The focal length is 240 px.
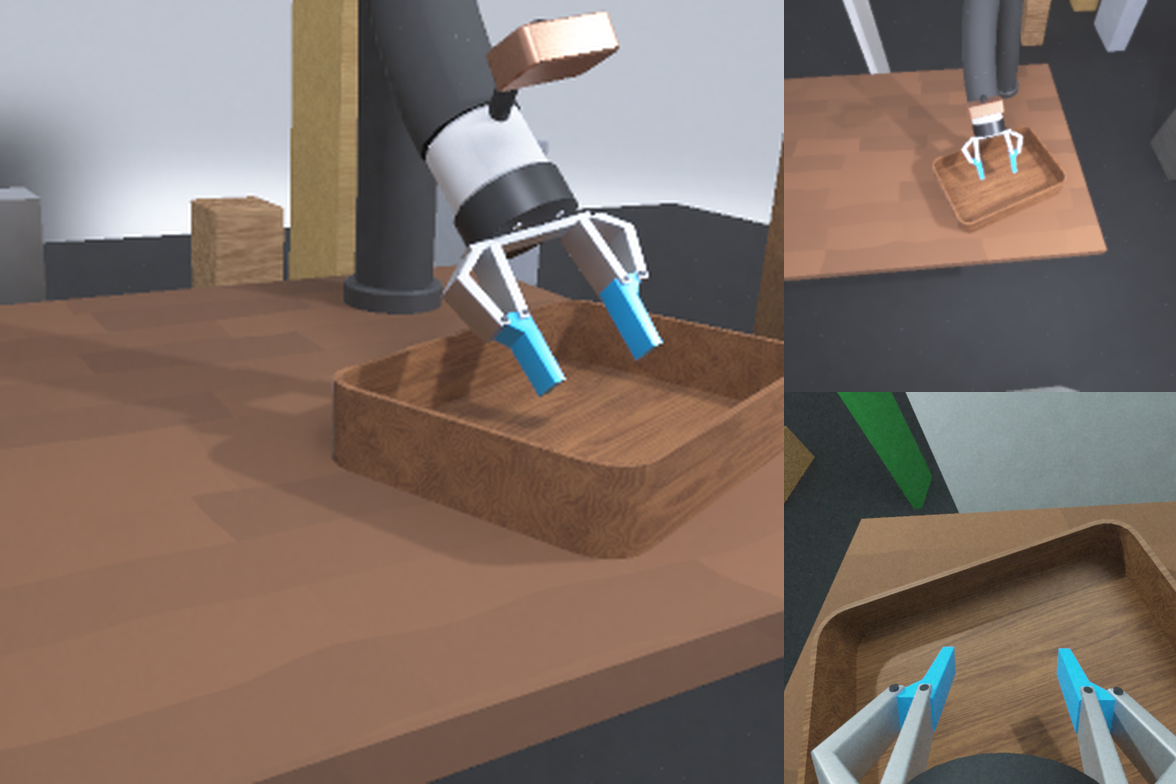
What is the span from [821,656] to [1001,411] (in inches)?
20.27

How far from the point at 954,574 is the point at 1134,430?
0.520 meters

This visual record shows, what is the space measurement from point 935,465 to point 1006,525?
165.9 cm

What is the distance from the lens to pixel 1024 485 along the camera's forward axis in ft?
2.037

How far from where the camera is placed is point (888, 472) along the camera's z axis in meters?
1.796

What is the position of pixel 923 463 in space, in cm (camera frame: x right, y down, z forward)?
(-34.3, -78.2, 154.9)

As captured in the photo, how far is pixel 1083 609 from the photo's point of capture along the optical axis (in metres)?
0.214

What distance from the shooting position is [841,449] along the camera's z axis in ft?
6.889

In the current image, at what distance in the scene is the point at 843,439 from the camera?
217.0 cm

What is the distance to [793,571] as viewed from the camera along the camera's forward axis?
154.3cm

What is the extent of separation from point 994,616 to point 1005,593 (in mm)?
27

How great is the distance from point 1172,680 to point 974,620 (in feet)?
0.567

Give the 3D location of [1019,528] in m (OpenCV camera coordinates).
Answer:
(0.048, -0.071, 0.280)

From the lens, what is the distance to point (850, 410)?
107.1cm

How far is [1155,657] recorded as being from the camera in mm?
181

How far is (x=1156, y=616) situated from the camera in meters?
0.190

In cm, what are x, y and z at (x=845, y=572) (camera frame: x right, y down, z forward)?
(-16.2, -1.9, 31.4)

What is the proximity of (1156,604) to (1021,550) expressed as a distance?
121 mm
